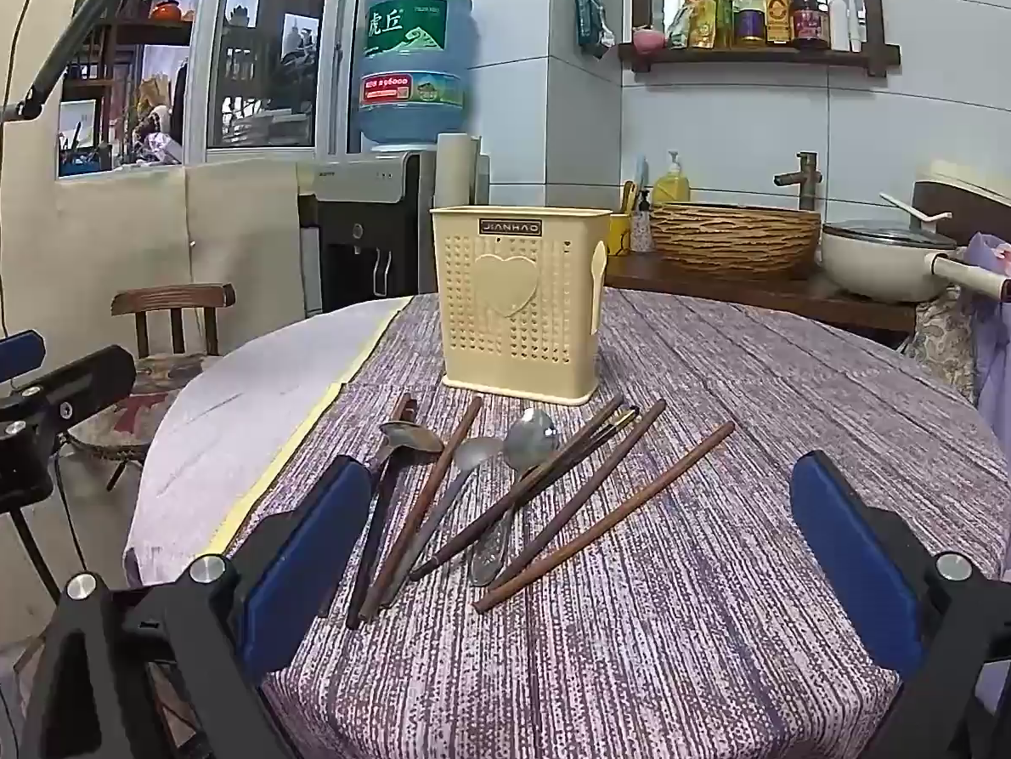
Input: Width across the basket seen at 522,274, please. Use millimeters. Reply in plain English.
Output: The basket seen at 522,274 is approximately 136mm in width.
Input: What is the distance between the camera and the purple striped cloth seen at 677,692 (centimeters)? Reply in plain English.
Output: The distance from the camera to the purple striped cloth seen at 677,692 is 15.4cm.
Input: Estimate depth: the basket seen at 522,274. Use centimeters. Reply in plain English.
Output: The basket seen at 522,274 sits 40.8cm from the camera.
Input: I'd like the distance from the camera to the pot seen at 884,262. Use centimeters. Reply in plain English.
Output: In camera coordinates, the pot seen at 884,262 has a depth of 79.2cm.
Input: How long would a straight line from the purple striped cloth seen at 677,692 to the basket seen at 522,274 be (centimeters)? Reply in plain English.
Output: Between the purple striped cloth seen at 677,692 and the basket seen at 522,274, the distance is 31.6cm.
